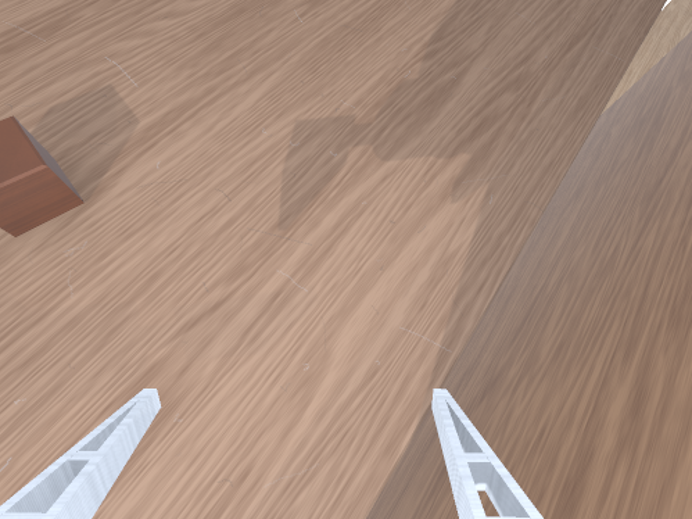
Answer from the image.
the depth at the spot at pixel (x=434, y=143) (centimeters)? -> I'd say 28.3 cm.
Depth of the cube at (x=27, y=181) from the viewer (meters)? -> It's 0.187 m away.
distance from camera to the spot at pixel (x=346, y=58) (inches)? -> It's about 11.9 in away.
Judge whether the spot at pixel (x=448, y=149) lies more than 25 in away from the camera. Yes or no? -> No.
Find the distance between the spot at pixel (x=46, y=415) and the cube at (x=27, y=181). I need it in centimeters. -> Approximately 11.9 cm.
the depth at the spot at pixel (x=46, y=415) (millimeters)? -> It's about 181 mm away.
